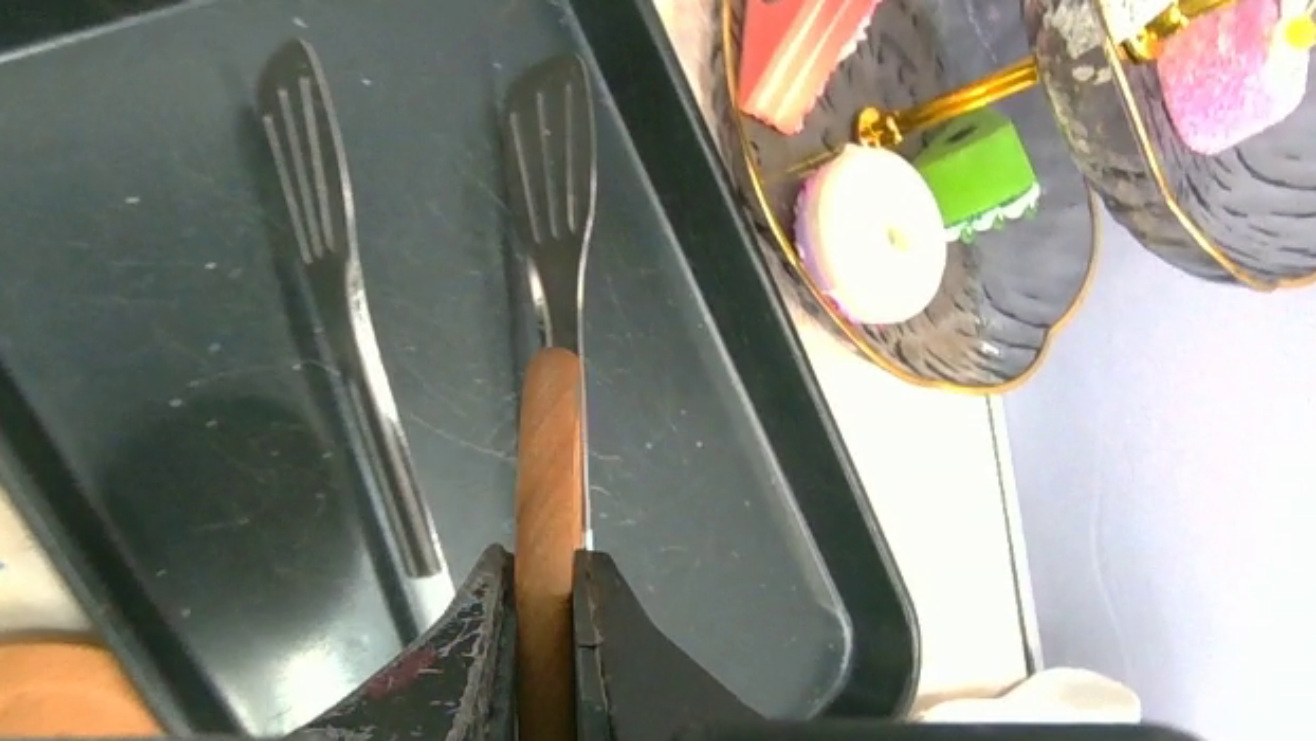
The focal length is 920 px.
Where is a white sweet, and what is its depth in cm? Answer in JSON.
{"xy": [868, 214], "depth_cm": 34.4}
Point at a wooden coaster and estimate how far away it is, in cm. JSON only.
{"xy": [28, 687], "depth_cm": 21.7}
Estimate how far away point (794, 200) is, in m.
0.362
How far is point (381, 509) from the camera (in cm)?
27.2
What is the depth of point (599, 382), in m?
0.317
